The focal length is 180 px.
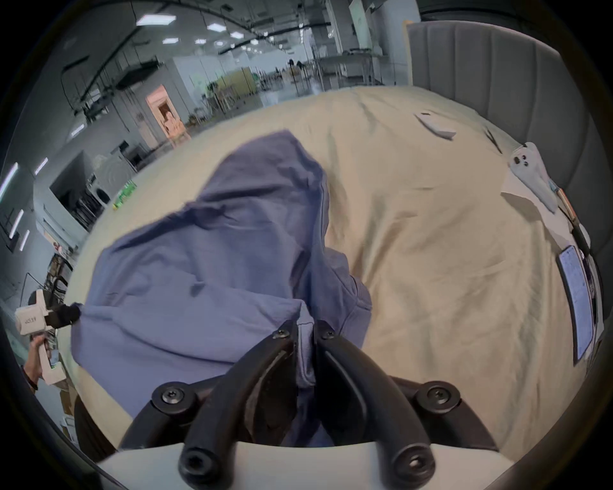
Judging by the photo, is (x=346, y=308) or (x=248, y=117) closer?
(x=346, y=308)

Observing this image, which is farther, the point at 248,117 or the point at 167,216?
the point at 248,117

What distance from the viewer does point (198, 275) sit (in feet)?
0.538

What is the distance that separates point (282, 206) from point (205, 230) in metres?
0.102

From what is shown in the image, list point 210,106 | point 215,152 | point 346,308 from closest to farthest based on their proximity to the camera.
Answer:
point 346,308
point 215,152
point 210,106

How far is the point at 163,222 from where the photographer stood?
0.216m

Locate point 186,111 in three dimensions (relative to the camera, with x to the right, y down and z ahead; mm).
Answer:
(-4177, -4648, 4221)

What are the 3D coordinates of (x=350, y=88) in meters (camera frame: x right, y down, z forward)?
(0.194, -0.704, 0.596)

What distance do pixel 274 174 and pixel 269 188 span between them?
0.024 metres

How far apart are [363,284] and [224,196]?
0.186 metres

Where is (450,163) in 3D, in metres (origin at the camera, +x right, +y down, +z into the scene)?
(0.208, -0.118, 0.191)

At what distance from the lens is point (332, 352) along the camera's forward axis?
7.1 centimetres

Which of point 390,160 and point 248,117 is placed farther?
point 248,117

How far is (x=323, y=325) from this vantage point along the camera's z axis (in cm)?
9.4

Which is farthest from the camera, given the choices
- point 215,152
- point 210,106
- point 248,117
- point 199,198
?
point 210,106

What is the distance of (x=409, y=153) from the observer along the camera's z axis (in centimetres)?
21.7

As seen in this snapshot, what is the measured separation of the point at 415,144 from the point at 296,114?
36.2cm

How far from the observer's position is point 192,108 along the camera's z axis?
4.171m

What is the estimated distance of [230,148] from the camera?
38.2cm

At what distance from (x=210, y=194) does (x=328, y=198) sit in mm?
144

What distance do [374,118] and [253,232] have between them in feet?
1.166

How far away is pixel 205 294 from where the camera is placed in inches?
5.83

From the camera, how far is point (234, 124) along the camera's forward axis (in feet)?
1.843
